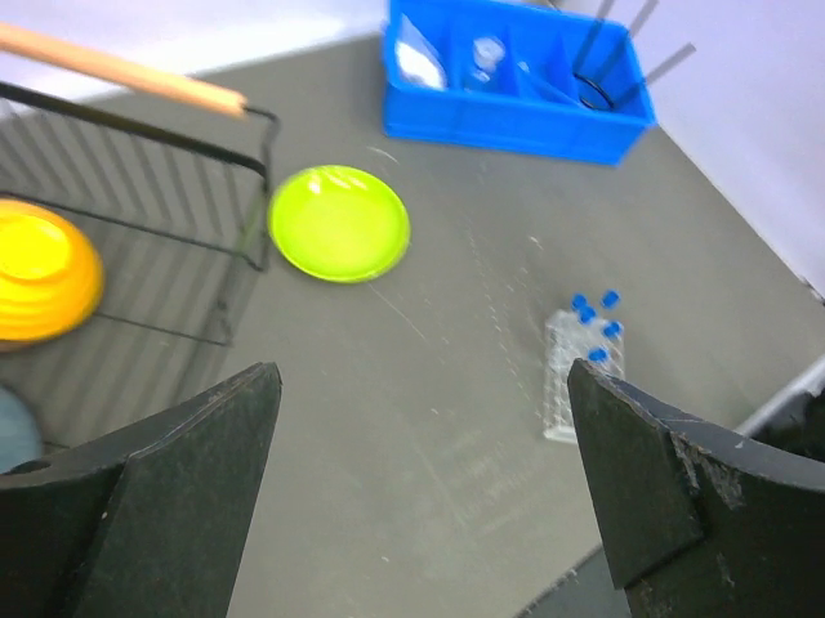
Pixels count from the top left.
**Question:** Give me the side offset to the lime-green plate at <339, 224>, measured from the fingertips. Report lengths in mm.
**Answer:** Roughly 95 mm to the left.

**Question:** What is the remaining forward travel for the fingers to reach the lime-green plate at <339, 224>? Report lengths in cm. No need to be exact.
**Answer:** 36 cm or so.

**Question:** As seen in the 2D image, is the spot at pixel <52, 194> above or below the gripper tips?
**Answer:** In the 2D image, the spot at pixel <52, 194> is above the gripper tips.

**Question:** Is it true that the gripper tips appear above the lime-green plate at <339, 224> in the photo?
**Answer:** No.

